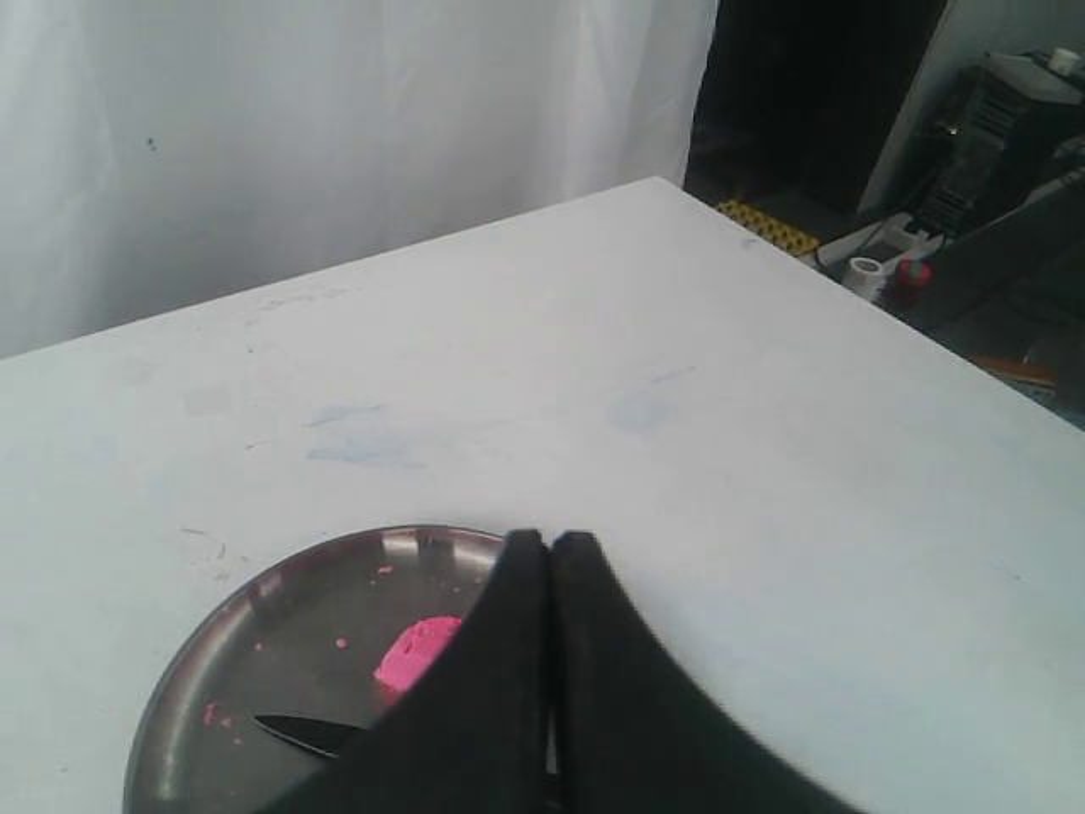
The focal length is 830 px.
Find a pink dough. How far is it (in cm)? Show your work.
Position in the image: (424, 640)
Edge pixels: (387, 685), (441, 618)
Size in pixels = √((441 − 387)² + (685 − 618)²) = 86 px
Real size ≈ 4.4 cm
Distance from the camera = focal length × real size ÷ size in pixels = 830 × 4.4 ÷ 86 = 42.5 cm
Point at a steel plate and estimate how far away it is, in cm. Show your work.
Position in the image: (295, 645)
Edge pixels: (243, 589), (352, 723)
Size in pixels = √((352 − 243)² + (723 − 589)²) = 173 px
Real size ≈ 9.5 cm
Distance from the camera = focal length × real size ÷ size in pixels = 830 × 9.5 ÷ 173 = 45.6 cm
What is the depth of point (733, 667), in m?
0.475
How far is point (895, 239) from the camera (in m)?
2.542
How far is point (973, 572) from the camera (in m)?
0.560
